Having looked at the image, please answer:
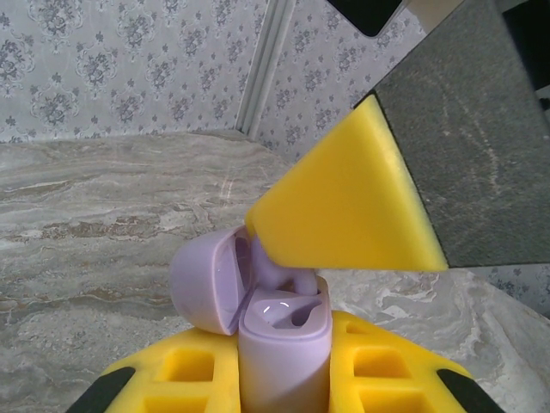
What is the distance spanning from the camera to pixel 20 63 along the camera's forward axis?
17.22 inches

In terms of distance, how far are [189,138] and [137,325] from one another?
1.438 ft

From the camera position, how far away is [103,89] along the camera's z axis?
0.54 m

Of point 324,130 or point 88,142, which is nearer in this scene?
point 88,142

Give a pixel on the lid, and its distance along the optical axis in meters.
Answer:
(204, 277), 0.064 meters

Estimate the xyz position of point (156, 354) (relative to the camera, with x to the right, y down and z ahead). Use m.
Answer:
(-0.023, 0.029, 0.065)

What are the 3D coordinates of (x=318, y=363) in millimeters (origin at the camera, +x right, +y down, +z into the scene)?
(8, 29, 63)

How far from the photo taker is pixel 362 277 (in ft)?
1.46

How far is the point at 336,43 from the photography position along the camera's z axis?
0.69 meters

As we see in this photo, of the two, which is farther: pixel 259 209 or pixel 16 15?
pixel 16 15

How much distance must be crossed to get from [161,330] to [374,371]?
0.837 ft

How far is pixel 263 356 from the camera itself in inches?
2.45

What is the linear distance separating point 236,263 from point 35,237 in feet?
1.10

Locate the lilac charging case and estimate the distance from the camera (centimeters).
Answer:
(284, 340), 6.1 centimeters

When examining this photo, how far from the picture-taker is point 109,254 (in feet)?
1.11

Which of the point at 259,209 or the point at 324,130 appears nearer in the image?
the point at 259,209

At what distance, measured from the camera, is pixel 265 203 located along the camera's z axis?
7.4 centimetres

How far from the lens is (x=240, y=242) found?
8.0 centimetres

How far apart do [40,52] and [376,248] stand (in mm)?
554
